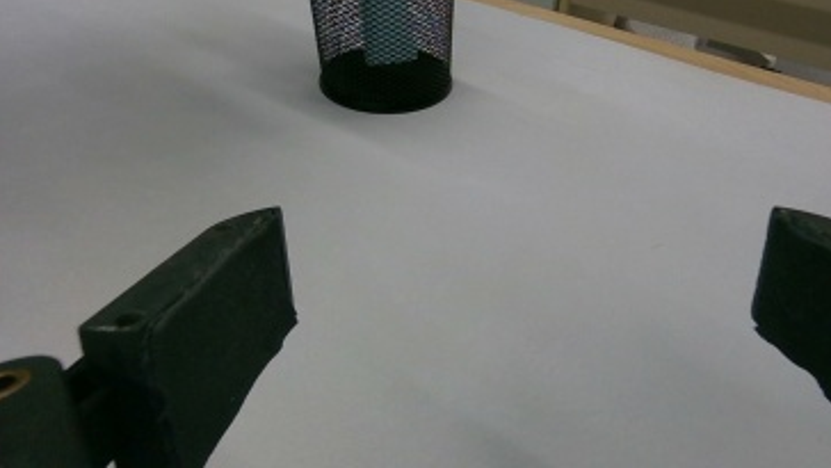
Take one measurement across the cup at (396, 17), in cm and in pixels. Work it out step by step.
Physical size ≈ 7.6 cm
Edges: (313, 17), (453, 17)
Size in pixels = 453 − 313 = 140 px
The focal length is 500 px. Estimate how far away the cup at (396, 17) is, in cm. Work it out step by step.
Distance = focal length × physical size / size in pixels = 500 × 7.6 / 140 = 27.1 cm
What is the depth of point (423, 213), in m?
0.222
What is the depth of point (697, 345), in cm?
17.8
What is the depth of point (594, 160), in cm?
26.8
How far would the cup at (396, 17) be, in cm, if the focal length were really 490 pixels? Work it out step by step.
Distance = focal length × physical size / size in pixels = 490 × 7.6 / 140 = 26.6 cm
